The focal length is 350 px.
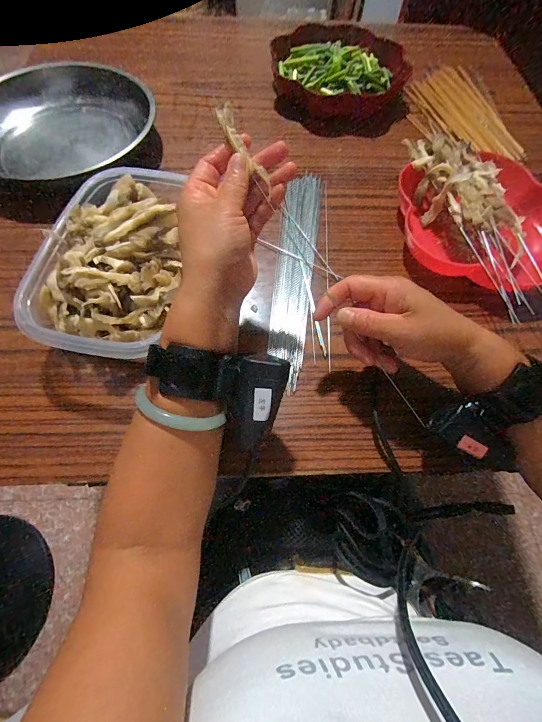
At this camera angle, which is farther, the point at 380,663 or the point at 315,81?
the point at 315,81

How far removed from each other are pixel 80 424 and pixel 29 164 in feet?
1.234

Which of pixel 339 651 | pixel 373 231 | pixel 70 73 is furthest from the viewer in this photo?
pixel 70 73

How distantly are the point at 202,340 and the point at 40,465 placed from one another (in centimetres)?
19.4

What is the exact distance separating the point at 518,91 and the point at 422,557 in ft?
2.205

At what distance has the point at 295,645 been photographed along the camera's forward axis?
0.203m

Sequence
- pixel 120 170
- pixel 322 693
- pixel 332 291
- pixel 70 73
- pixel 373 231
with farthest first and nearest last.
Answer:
pixel 70 73, pixel 373 231, pixel 120 170, pixel 332 291, pixel 322 693

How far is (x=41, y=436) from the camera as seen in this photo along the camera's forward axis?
312mm

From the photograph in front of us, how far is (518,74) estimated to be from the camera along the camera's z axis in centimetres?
52.2

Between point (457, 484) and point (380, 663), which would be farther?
point (457, 484)

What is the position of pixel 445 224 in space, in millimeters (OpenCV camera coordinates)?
(213, -167, 426)

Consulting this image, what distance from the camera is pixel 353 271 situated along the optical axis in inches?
15.82

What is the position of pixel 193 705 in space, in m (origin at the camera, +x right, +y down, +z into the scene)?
(-0.042, 0.187, 0.189)

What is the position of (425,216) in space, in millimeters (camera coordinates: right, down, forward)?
(191, -179, 431)

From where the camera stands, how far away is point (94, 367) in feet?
1.112

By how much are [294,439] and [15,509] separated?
40.02 inches

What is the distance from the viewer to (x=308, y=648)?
0.199m

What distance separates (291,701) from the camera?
17.0cm

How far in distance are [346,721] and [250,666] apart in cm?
5.7

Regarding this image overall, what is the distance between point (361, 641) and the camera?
206 millimetres

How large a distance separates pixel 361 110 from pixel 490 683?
2.072ft

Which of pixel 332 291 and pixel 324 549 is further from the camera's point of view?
pixel 324 549

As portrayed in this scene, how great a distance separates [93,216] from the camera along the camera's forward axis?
0.340 metres
